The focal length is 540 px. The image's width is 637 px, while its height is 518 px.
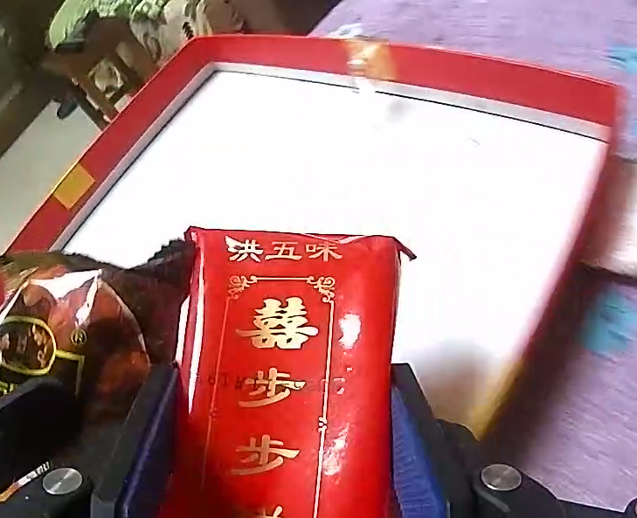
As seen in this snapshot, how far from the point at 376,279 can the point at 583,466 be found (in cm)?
9.3

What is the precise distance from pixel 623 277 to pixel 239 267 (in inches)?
5.29

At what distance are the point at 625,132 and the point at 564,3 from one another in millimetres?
105

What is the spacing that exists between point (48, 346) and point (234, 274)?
0.168 feet

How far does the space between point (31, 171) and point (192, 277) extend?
259.6 cm

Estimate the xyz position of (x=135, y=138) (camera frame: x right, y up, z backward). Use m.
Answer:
(-0.111, 0.074, -0.310)

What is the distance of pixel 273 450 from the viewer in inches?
3.97

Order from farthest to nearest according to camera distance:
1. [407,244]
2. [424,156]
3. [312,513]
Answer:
[424,156]
[407,244]
[312,513]

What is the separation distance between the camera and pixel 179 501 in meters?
0.096

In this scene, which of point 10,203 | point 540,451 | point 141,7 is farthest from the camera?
point 10,203

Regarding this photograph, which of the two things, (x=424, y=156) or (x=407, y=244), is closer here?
(x=407, y=244)

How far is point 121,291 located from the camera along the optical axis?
0.122 metres

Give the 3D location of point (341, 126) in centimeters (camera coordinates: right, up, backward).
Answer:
(1.2, 6.4, -25.6)

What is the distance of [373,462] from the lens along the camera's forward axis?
0.099 m

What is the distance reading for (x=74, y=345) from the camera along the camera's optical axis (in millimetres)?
121

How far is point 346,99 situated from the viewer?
26.5 cm

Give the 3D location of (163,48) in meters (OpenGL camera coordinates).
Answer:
(-0.523, 0.722, -1.692)

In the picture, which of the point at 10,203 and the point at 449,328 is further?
the point at 10,203

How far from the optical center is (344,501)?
3.74 inches

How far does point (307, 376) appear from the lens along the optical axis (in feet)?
0.357

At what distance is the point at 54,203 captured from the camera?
0.932 ft

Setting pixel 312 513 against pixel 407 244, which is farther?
pixel 407 244

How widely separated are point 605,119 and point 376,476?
6.28 inches
